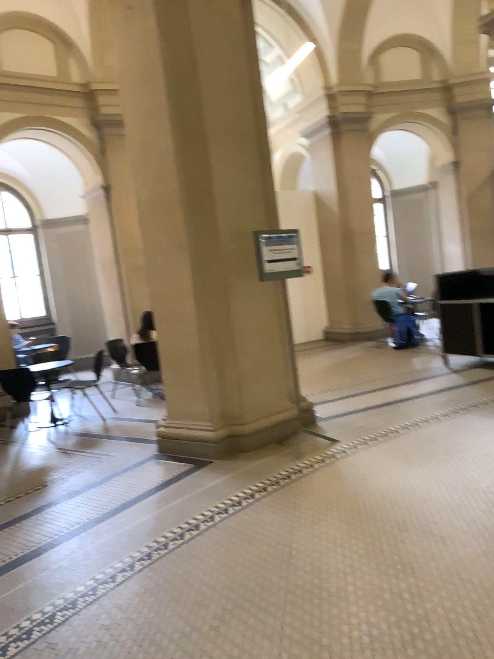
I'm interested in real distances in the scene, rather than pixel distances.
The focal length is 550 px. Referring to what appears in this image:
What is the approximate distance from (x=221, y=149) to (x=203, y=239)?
0.77m

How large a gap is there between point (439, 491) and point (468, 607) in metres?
1.15

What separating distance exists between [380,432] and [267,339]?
49.2 inches

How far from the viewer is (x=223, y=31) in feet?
15.1

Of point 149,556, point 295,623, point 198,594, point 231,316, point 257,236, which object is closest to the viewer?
point 295,623

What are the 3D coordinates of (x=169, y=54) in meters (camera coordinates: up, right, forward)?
(2.24, -0.64, 4.50)

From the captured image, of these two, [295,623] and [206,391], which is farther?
[206,391]

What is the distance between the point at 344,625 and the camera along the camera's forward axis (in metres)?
2.24

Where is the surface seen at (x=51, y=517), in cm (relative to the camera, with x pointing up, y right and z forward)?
(-129, -134, 374)

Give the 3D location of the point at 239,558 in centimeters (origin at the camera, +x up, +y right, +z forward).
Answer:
(-120, -5, 287)

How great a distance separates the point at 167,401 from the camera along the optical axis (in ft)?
15.9

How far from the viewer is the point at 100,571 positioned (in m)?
2.93

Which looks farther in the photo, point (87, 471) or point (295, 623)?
point (87, 471)

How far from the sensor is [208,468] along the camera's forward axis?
4.34 metres

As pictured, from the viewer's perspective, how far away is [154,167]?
459 cm

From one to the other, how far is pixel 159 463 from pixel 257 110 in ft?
10.3

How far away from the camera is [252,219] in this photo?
474cm

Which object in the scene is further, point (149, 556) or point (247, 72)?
point (247, 72)

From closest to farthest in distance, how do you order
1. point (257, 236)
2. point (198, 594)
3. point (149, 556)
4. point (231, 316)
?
point (198, 594) → point (149, 556) → point (257, 236) → point (231, 316)

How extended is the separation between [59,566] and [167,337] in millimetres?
2130

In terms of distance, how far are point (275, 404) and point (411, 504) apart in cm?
187

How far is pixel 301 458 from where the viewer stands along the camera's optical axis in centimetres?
430

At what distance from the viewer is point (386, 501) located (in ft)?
10.9
